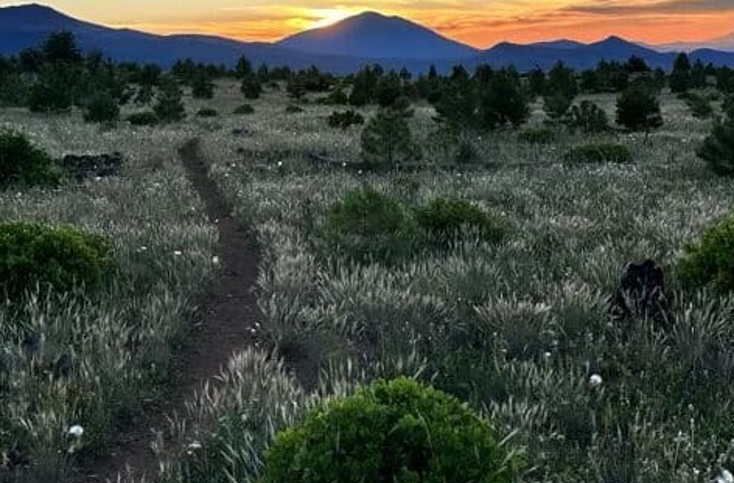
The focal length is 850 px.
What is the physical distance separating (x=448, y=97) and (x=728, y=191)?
46.6ft

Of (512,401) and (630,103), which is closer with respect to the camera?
(512,401)

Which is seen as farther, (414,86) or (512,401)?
(414,86)

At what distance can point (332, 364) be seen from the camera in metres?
7.06

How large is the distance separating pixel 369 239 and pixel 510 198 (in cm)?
514

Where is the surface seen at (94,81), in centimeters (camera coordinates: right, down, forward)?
(-1742, -1025, 5283)

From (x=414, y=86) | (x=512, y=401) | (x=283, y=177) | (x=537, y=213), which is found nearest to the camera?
(x=512, y=401)

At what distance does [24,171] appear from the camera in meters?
17.7

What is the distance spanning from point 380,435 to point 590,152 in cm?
2149

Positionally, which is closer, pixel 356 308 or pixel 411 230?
pixel 356 308

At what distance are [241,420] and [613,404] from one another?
8.78 feet

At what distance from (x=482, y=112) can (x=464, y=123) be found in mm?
3005

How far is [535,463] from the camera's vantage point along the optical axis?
17.2 ft

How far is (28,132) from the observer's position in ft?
110

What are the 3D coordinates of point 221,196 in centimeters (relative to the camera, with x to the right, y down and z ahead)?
(-303, -96, 1751)

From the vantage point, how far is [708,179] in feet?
65.6

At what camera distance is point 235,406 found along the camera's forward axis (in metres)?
6.17

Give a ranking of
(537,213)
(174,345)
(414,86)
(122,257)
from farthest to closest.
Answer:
1. (414,86)
2. (537,213)
3. (122,257)
4. (174,345)

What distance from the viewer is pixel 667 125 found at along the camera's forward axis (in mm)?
39804

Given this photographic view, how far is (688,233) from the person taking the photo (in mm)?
12227

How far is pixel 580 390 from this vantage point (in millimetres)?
6366

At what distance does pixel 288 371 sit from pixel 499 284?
3.02 metres

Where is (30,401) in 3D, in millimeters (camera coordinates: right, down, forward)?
(-2471, 1163, 6252)
